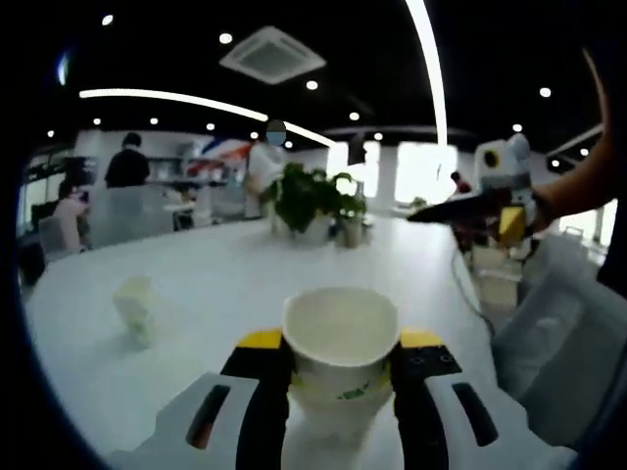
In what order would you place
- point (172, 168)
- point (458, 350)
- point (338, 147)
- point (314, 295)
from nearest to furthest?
point (314, 295) → point (458, 350) → point (172, 168) → point (338, 147)

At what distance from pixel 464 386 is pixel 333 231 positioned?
79.1 cm

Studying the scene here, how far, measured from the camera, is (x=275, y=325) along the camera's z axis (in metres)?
0.29

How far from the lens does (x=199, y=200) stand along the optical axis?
7.048 ft

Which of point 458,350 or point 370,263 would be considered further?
point 370,263

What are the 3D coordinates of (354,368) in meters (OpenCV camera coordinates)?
(0.008, 0.051, 0.072)

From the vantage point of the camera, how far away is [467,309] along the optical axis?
13.21 inches

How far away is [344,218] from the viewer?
76.6 cm

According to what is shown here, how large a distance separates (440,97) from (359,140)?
5.119 ft

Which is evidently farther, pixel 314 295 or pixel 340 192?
pixel 340 192

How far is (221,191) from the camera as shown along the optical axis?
7.759 ft

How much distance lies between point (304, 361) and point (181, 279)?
45.4 centimetres

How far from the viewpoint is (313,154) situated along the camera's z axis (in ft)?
19.50

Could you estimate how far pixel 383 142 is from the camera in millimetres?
5237

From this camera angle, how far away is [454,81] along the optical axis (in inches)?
79.59

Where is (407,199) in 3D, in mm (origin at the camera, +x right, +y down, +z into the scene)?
(1904, -1085, 5133)

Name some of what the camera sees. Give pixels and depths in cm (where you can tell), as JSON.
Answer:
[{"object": "paper cup", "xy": [340, 343]}, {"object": "potted plants", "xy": [312, 201], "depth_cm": 69.4}, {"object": "white worktop", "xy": [216, 285], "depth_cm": 38.4}]

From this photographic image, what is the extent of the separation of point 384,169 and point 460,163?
210.4 cm
